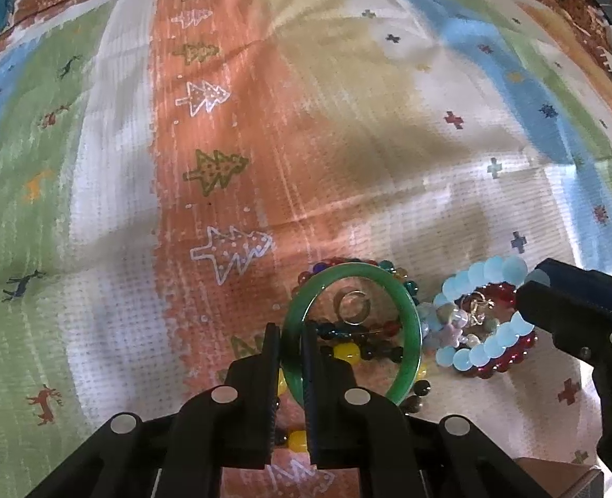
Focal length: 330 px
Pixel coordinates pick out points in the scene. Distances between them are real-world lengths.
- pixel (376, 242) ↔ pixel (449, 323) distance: 6 cm
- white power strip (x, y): White power strip not visible
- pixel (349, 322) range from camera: 17 cm
